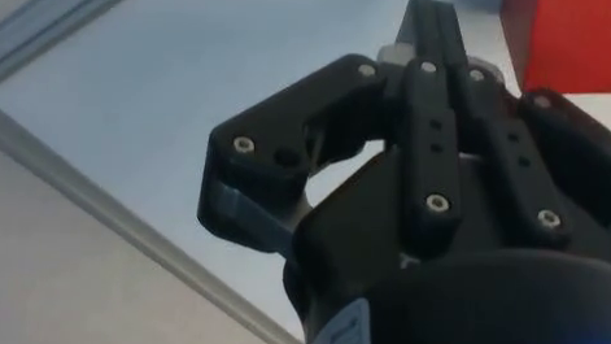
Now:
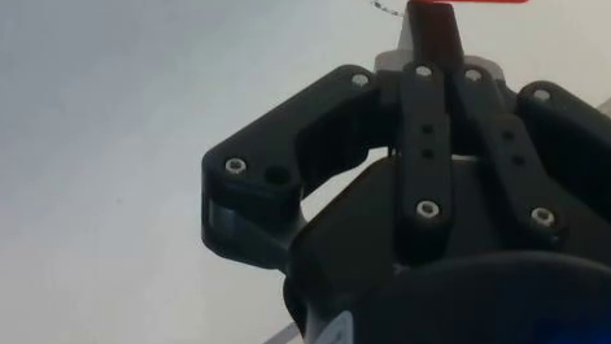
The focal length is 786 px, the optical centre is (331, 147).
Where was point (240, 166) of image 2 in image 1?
moved
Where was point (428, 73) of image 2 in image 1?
moved
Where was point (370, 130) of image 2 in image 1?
moved
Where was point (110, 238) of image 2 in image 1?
hidden
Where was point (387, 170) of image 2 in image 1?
moved
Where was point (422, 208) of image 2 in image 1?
moved
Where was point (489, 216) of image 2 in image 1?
moved
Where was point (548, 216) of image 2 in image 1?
moved
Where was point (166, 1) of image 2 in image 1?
out of view
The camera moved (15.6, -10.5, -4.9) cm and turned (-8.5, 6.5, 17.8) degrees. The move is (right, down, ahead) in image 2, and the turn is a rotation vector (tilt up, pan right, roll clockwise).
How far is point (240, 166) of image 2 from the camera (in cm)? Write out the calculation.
In image 1: it moved, so can't triangulate
Depth by eye ≈ 16.0 cm
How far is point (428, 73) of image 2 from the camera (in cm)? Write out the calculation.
In image 1: it moved, so can't triangulate
Depth by eye ≈ 18.9 cm
